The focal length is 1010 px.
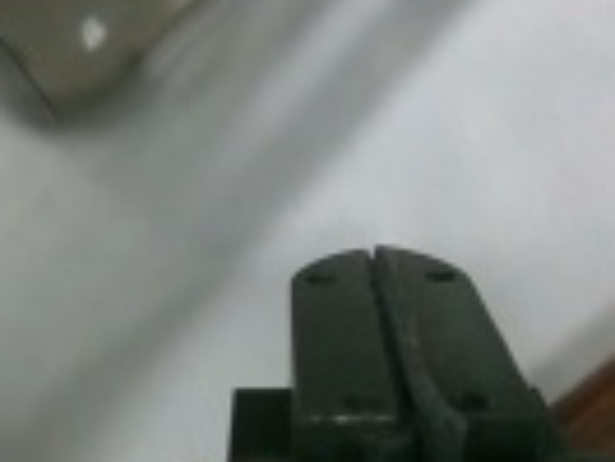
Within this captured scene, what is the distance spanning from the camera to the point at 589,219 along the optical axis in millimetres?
116

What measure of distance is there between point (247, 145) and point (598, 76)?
0.139ft

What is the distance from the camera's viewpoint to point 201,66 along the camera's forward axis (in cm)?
12.2

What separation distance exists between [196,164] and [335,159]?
1.6 centimetres

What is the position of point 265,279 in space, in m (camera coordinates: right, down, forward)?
(-0.005, 0.006, 0.115)

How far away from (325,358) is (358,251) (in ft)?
0.115

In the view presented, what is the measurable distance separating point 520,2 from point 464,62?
10 mm

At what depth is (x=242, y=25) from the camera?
0.123m

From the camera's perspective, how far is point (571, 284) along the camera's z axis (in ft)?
0.376

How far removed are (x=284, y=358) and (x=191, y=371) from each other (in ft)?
0.035

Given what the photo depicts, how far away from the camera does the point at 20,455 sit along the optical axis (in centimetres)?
11.1

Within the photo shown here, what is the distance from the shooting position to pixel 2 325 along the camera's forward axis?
115mm

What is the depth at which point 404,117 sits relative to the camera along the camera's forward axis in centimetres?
12.0

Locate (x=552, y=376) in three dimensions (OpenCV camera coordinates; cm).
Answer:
(2.7, 1.6, 11.2)

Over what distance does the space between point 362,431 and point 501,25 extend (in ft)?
0.218

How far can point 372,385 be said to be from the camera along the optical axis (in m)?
0.077

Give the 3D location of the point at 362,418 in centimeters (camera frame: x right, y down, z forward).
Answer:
(0.4, 1.4, 7.3)

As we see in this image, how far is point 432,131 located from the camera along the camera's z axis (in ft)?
0.391
